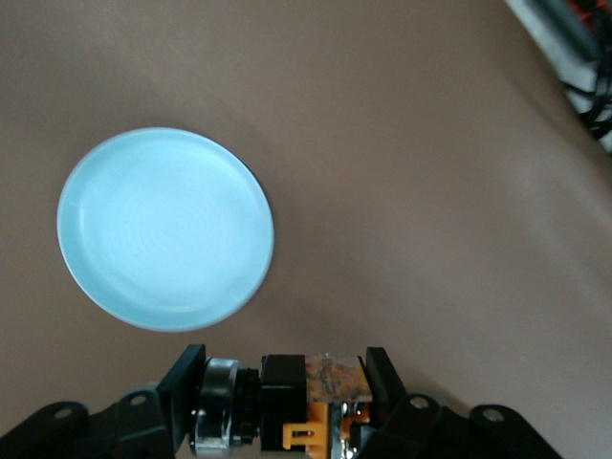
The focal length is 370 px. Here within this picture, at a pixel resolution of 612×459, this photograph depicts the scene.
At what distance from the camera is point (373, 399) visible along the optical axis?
0.444 ft

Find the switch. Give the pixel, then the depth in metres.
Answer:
[320, 392], 0.132 metres

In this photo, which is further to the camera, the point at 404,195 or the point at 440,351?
the point at 440,351

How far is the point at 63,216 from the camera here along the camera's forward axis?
1.034ft

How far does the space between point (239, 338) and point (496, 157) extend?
32.3 cm

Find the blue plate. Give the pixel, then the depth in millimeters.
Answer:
(163, 230), 341 millimeters

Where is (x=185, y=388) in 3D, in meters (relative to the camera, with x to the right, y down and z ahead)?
(-0.044, 0.055, 0.130)

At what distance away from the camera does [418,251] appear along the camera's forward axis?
0.388 metres

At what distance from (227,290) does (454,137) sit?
26.9cm

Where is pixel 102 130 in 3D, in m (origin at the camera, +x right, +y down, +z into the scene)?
(-0.179, -0.090, 0.320)

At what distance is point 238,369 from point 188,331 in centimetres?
25.3

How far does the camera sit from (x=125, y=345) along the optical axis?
36.7 cm

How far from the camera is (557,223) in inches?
15.89

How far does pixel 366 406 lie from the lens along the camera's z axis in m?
0.132

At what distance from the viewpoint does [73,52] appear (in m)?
0.304

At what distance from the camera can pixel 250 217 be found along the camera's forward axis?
34.5cm

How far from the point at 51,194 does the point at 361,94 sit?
0.294 meters

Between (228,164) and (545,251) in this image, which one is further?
(545,251)

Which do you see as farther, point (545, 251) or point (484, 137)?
point (545, 251)
